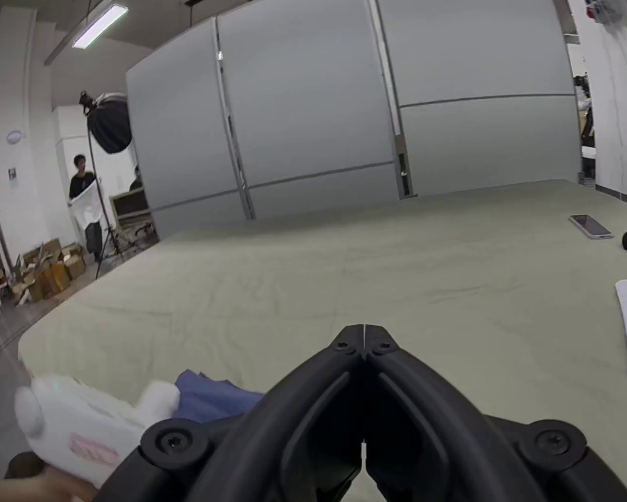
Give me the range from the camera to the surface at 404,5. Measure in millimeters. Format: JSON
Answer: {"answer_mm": 1053}
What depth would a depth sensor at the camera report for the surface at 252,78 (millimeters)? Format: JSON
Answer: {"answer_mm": 1458}
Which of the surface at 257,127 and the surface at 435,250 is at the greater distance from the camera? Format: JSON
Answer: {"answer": "surface at 257,127"}
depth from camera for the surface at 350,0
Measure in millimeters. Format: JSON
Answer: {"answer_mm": 1122}
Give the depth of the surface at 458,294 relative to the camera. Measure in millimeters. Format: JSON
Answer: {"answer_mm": 436}
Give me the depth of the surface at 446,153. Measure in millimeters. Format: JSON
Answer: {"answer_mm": 1341}
